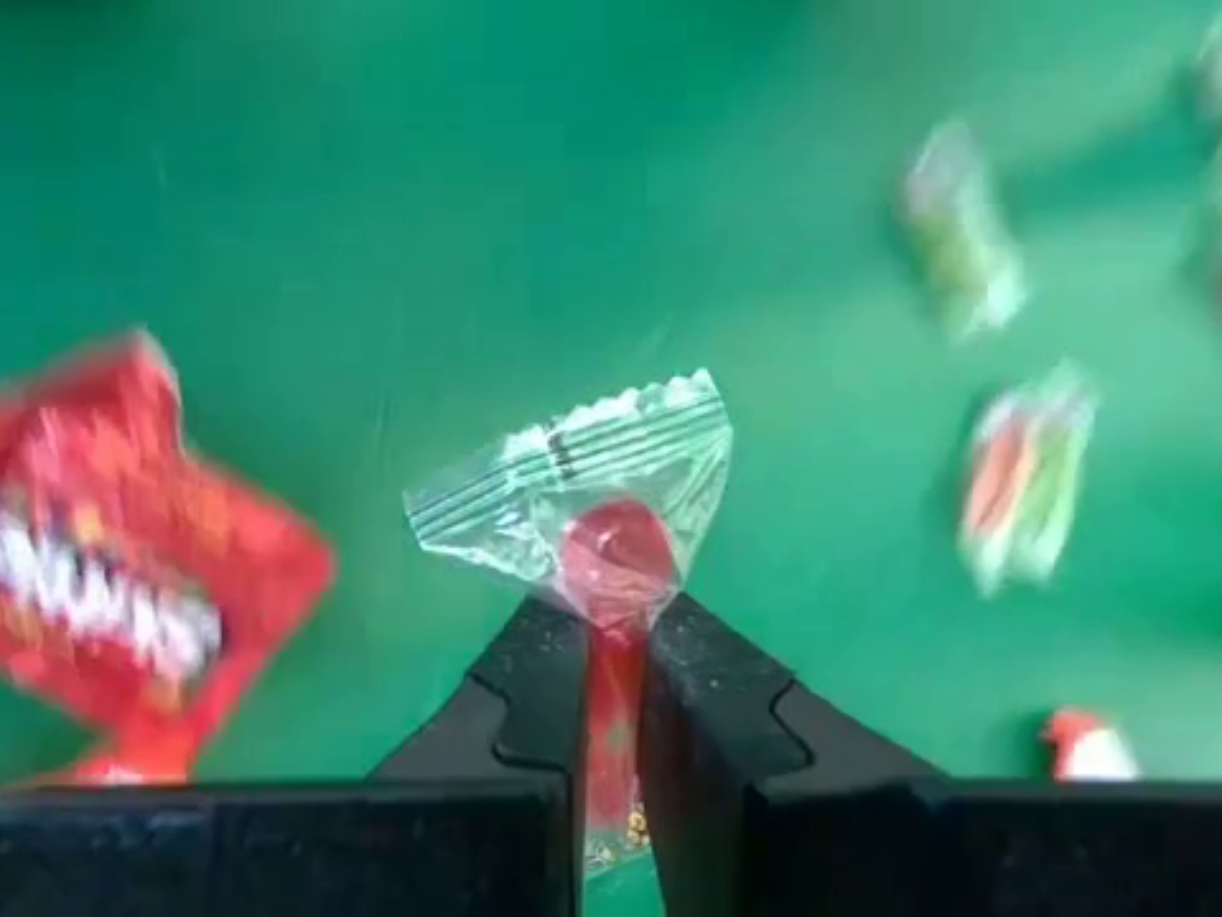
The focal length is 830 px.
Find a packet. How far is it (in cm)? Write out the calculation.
Location: (1029, 436)
Opposite edges: (1003, 582), (1042, 379)
Size in pixels = sqrt((1042 - 1003)^2 + (582 - 379)^2) = 207 px
Actual size ≈ 8.6 cm
Depth = focal length * actual size / size in pixels = 830 * 8.6 / 207 = 34.5 cm
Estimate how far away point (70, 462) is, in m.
0.166
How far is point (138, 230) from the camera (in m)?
0.185
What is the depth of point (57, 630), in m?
0.167
